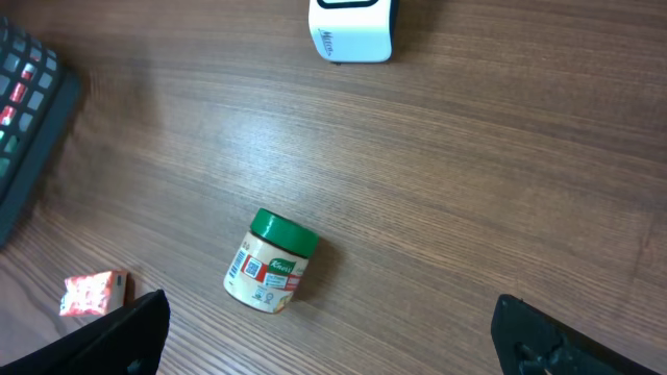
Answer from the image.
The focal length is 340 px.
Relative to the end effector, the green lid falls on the left.
